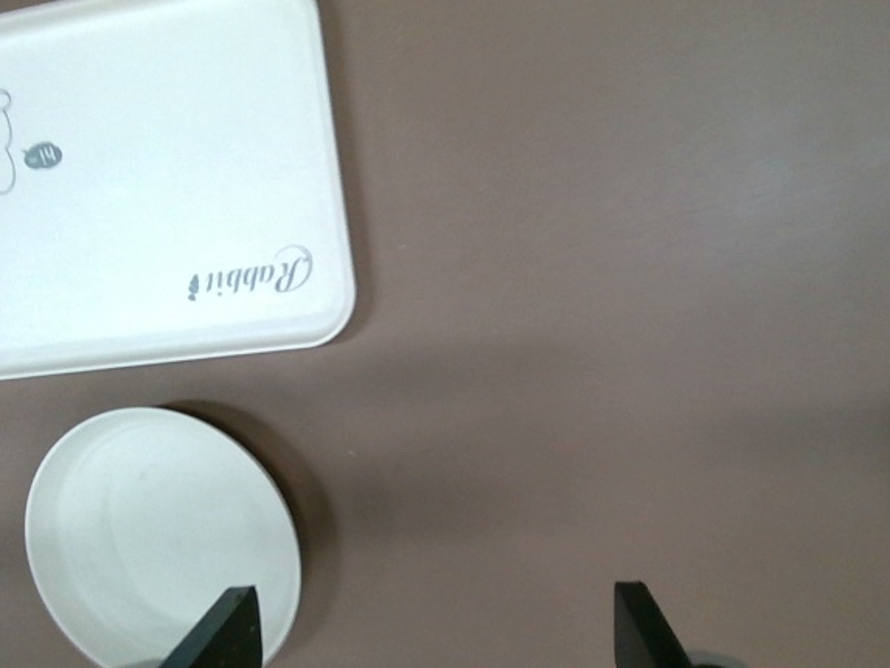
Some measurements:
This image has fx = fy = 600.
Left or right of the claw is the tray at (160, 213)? left
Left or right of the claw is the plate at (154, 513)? left
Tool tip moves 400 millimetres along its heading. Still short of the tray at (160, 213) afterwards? no
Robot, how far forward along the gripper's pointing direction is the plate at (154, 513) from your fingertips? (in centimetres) 24.6 centimetres
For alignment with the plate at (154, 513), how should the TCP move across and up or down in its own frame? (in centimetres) 21.1 centimetres to the left / 6.5 centimetres down
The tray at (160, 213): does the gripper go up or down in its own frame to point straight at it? up
